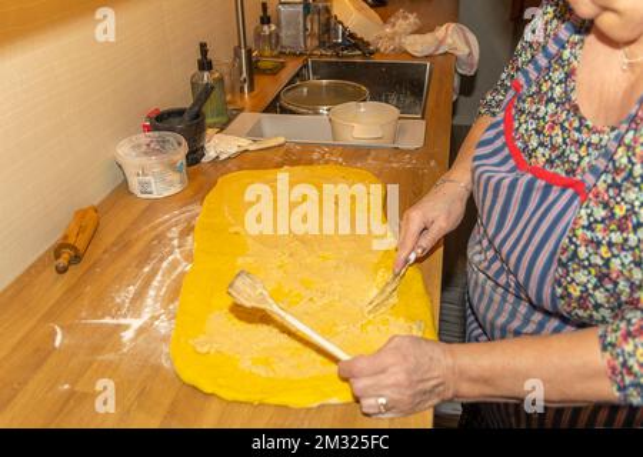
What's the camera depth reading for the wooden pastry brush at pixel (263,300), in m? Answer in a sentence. The z-distance from the camera to the wooden pastry brush at pixel (263,300) is 1.33 m.
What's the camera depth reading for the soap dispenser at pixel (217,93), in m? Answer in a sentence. The z-distance from the camera to the soap dispenser at pixel (217,93) is 2.00 m.
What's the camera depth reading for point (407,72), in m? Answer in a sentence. The z-distance from the camera to point (407,72) is 2.45 m.
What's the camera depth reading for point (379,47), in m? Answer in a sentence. The z-distance from the camera to point (379,47) is 2.54 m.
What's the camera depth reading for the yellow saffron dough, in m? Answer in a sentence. The z-distance from the camera to the yellow saffron dough is 1.48 m.
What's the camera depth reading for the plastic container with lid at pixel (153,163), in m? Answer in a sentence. The z-distance from the camera to the plastic container with lid at pixel (153,163) is 1.68 m.
